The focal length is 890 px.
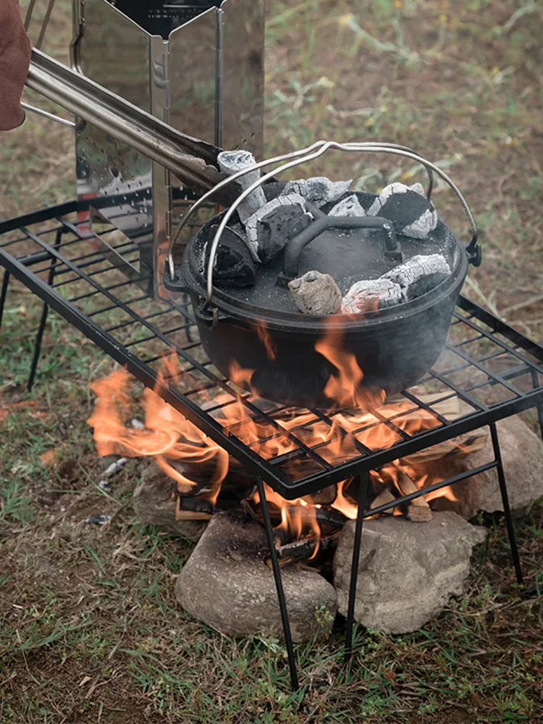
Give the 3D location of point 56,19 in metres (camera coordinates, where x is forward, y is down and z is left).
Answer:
(6.18, -2.38, 1.50)

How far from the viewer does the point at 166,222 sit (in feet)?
9.61

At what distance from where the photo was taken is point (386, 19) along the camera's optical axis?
6145 mm

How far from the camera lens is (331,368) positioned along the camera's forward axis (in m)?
2.23

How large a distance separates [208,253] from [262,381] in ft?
1.24

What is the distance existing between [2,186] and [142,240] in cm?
215

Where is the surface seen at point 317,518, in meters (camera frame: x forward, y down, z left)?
(2.72, 0.48, -0.14)

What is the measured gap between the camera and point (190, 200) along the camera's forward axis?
9.61 feet

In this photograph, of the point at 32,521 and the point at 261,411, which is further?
the point at 32,521

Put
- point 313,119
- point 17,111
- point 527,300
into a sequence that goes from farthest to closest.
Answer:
1. point 313,119
2. point 527,300
3. point 17,111

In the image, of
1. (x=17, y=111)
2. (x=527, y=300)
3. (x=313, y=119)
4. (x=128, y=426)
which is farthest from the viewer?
(x=313, y=119)

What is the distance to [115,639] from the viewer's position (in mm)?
2605

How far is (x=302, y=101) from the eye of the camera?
5465mm

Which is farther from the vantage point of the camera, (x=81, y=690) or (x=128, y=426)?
(x=128, y=426)

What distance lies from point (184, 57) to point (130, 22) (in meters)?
0.19

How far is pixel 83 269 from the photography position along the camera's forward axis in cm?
441

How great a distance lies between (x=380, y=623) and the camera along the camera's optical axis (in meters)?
2.59

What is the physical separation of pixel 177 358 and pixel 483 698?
1793 mm

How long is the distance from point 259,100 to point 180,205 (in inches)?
18.4

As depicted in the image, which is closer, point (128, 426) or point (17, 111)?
point (17, 111)

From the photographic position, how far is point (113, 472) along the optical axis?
325 cm

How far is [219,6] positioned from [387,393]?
1.31 m

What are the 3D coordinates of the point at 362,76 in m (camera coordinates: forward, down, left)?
(5.76, -1.85, -0.59)
